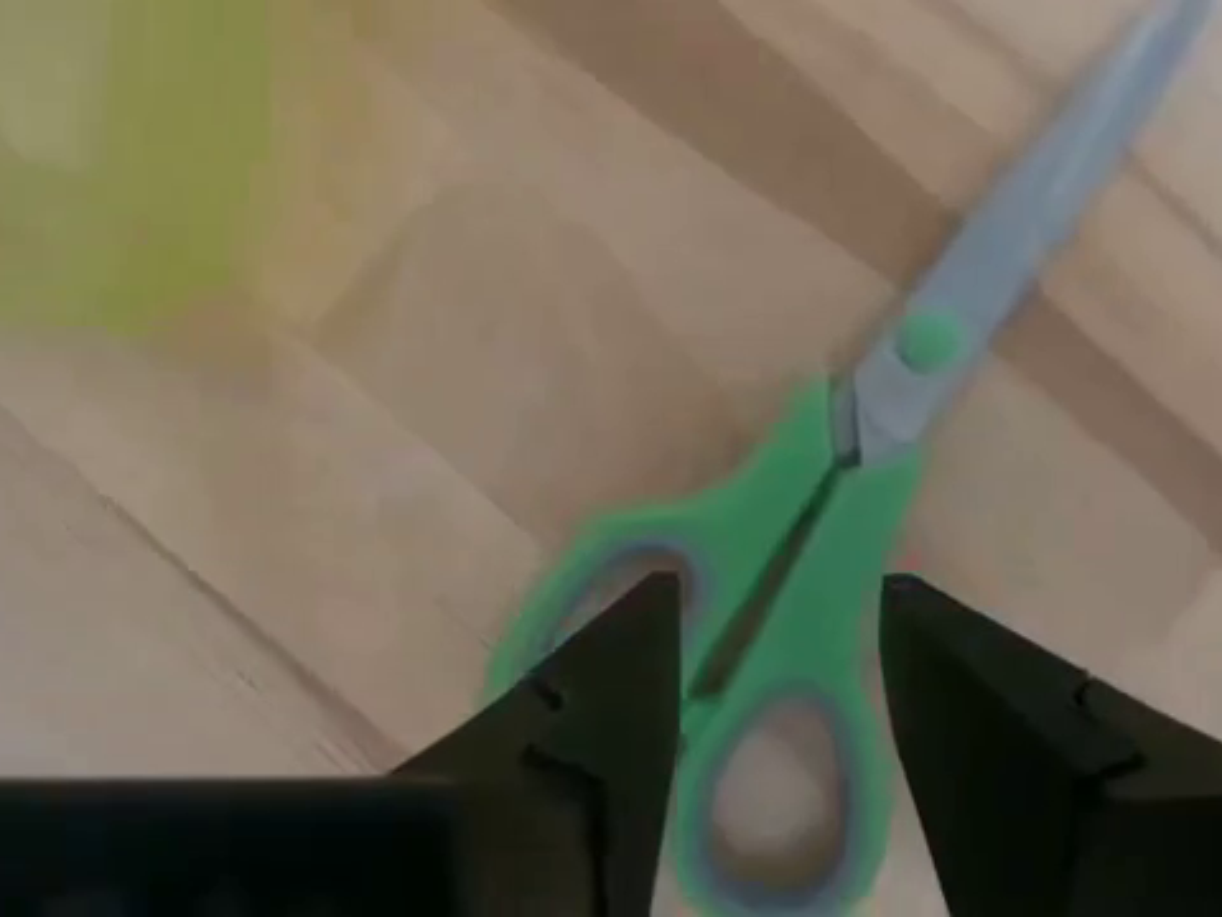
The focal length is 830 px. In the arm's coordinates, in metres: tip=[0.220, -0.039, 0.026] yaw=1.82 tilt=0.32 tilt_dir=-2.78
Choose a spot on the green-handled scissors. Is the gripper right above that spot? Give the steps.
Green-handled scissors: pixel (833, 551)
Spot straight below the gripper: (782, 563)
Gap right in the image ~ 0.008 m
Gap up in the image ~ 0.003 m
Image right, in the arm's axes = (cos(yaw), sin(yaw)) = (cos(1.82), sin(1.82)) = (-0.247, 0.969)
Image up, in the arm's axes = (-sin(yaw), cos(yaw)) = (-0.969, -0.247)
Move = gap right * image right + gap up * image up = 0.008 * (-0.247, 0.969) + 0.003 * (-0.969, -0.247) = (-0.005, 0.007) m
Goal = tip + move = (0.220, -0.039) + (-0.005, 0.007) = (0.215, -0.032) m
Distance to move = sqrt((-0.005)**2 + 0.007**2) = 0.009 m
Lined up (within 0.02 m)? 0.009 < 0.02, so yes
